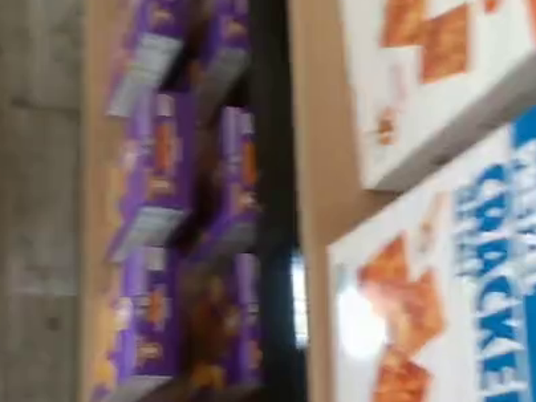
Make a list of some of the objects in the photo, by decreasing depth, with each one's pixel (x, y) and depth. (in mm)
1. purple snack box: [231, 227], 911 mm
2. purple snack box: [157, 162], 860 mm

